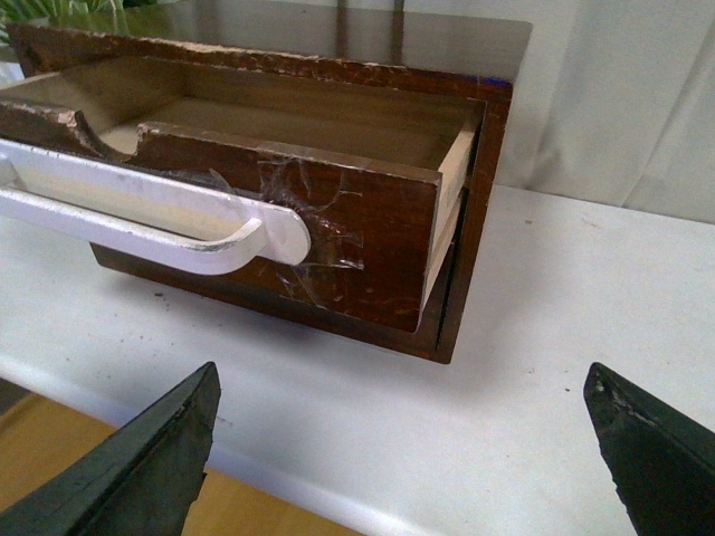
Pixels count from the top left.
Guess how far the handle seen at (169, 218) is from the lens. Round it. Approx. 22 centimeters.
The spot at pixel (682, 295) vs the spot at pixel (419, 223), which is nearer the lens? The spot at pixel (419, 223).
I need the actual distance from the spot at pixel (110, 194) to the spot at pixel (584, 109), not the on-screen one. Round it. Approx. 51 centimeters.
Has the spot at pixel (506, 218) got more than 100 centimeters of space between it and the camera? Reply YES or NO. NO.
